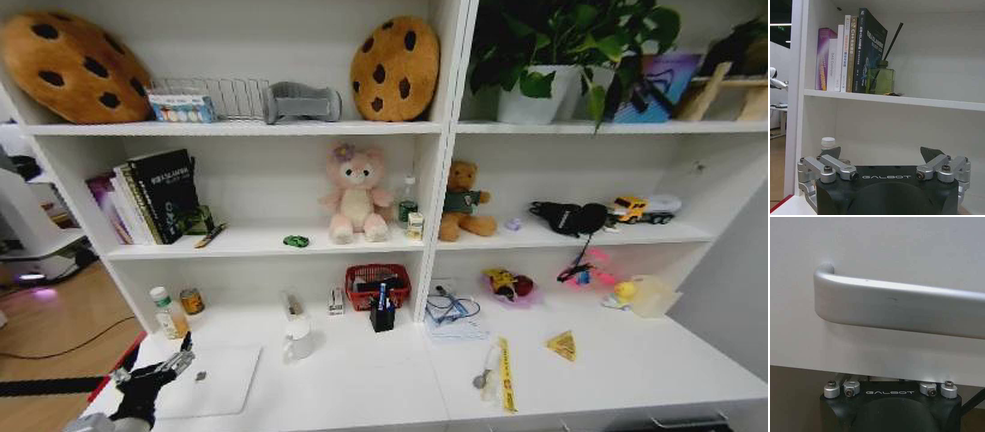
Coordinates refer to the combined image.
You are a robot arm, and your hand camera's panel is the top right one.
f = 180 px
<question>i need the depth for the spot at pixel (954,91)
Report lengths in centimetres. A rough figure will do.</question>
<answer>Its depth is about 65 centimetres.</answer>
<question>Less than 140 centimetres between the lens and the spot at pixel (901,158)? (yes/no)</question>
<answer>Yes</answer>
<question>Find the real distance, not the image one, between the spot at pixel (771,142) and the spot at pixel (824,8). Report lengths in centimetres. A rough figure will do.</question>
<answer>Looks like 343 centimetres.</answer>
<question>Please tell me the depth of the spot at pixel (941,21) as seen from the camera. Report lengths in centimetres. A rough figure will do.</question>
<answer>Looks like 65 centimetres.</answer>
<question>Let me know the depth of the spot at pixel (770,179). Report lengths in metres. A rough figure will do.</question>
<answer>That's 2.01 metres.</answer>
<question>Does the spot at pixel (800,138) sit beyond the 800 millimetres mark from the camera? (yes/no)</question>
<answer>No</answer>
